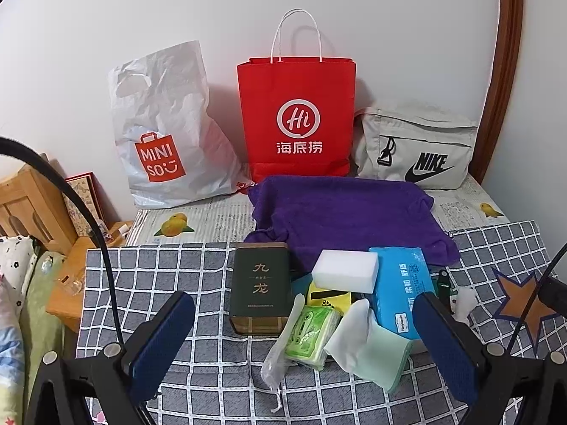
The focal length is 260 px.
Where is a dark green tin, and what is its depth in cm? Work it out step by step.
Pixel: (259, 285)
Endpoints: (231, 288), (289, 288)
Apparent size = 289 - 231 = 58 px
True size ~ 7.5 cm
Depth = focal length * true size / apparent size = 260 * 7.5 / 58 = 33.6 cm
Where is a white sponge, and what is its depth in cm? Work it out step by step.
Pixel: (345, 269)
Endpoints: (313, 268), (377, 273)
Apparent size = sqrt((377 - 313)**2 + (273 - 268)**2) = 64 px
True size ~ 8.4 cm
Depth = focal length * true size / apparent size = 260 * 8.4 / 64 = 34.1 cm
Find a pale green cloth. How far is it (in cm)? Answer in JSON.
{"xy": [370, 349], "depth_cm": 27.8}
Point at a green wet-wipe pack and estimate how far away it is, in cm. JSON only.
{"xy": [311, 334], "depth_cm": 28.8}
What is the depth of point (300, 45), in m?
0.51
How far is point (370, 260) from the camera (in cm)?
33.1
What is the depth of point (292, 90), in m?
0.46
